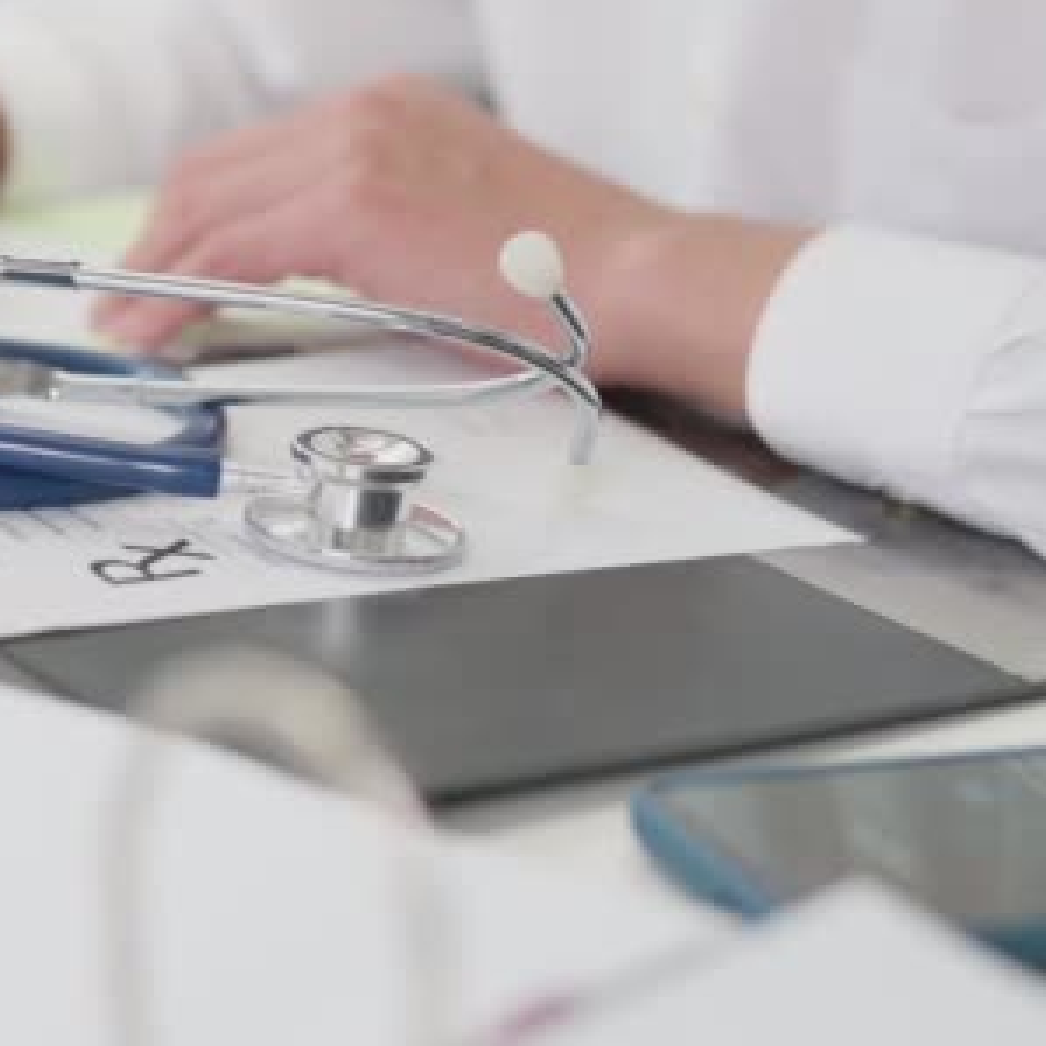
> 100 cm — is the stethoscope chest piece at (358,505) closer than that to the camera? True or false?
True
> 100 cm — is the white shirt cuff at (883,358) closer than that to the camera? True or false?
True
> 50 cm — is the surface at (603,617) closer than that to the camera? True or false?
False
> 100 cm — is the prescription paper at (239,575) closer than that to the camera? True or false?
True
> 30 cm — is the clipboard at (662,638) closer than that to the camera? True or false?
False
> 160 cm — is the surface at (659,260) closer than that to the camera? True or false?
True
